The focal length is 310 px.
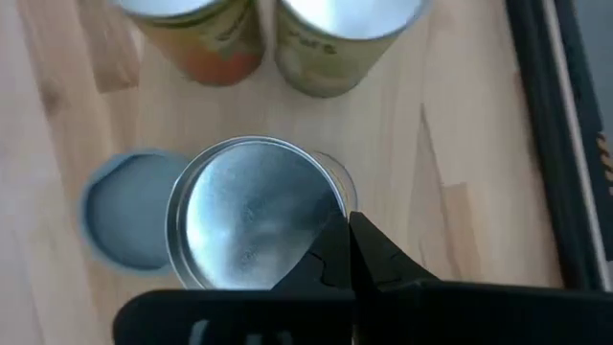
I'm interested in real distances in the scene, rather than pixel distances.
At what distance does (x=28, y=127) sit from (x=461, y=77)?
360 millimetres

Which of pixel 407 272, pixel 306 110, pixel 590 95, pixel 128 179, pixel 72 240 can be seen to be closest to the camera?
pixel 407 272

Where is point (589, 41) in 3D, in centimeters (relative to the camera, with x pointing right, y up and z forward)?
(24.5, 11.5, 26.9)

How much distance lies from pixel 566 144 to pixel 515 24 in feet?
0.37

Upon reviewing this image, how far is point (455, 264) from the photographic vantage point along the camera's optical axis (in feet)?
0.90

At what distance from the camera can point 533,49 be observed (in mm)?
264

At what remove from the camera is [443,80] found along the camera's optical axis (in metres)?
0.27

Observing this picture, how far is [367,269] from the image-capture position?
0.224 ft

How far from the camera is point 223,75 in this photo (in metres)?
0.19

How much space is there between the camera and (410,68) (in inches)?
8.76

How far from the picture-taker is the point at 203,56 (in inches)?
6.20

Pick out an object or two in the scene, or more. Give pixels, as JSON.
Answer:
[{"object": "silver-topped can", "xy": [251, 216]}]

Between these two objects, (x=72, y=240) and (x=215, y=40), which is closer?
(x=215, y=40)

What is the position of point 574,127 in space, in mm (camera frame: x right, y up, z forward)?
(228, 39, 264)

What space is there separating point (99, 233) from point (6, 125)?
17.0cm

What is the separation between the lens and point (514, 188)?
0.28m

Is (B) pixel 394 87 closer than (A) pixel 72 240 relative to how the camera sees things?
Yes

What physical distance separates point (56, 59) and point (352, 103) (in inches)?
9.28
